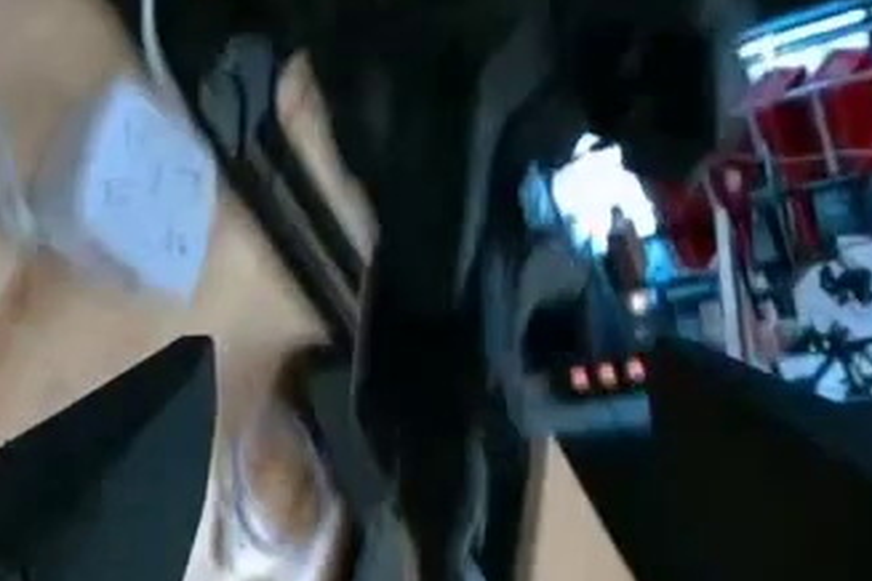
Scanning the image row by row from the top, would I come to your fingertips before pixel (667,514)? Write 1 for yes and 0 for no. 1
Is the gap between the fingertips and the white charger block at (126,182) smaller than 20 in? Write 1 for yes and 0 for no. 1
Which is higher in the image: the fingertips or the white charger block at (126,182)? the white charger block at (126,182)
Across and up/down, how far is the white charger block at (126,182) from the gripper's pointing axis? 5.9 in left, then 3.5 in down
